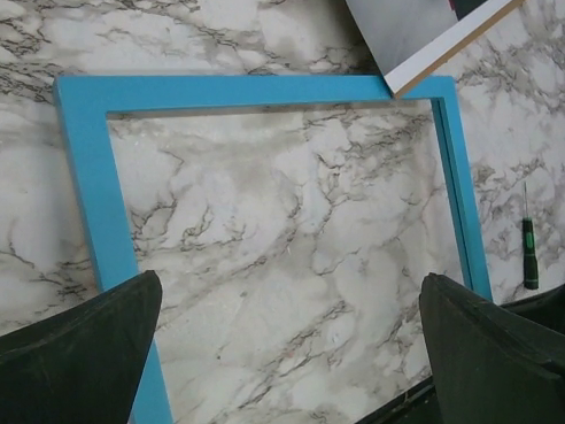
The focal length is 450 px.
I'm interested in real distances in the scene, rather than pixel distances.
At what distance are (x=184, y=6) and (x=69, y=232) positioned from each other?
162 millimetres

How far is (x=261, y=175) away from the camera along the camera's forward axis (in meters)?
0.339

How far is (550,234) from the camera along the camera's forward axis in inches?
25.25

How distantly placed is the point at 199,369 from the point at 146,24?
0.747 feet

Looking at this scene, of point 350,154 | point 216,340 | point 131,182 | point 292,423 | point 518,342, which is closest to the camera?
point 518,342

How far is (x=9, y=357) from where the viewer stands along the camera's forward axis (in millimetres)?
82

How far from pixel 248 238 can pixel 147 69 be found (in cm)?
13.1

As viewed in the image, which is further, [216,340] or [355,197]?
[355,197]

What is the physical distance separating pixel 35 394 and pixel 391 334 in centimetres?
38.8

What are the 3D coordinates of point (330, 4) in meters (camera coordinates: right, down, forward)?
(0.040, -0.172, 0.376)

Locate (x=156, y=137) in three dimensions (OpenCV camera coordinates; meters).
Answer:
(-0.079, -0.047, 0.292)

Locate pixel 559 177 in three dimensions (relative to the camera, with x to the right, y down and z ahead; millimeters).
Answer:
(421, -53, 656)

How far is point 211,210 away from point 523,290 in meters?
0.482

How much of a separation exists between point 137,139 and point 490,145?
42.6 cm

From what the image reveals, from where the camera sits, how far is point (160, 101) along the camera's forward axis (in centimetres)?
26.8

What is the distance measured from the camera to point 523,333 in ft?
0.289

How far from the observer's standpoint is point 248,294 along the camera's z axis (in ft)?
1.094

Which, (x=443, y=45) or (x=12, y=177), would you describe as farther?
(x=443, y=45)

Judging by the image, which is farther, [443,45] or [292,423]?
[443,45]

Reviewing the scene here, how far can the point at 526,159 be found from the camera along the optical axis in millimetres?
591

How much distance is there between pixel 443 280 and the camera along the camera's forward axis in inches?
5.07

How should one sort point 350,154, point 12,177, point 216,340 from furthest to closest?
point 350,154, point 216,340, point 12,177

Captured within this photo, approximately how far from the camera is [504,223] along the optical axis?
0.558 m
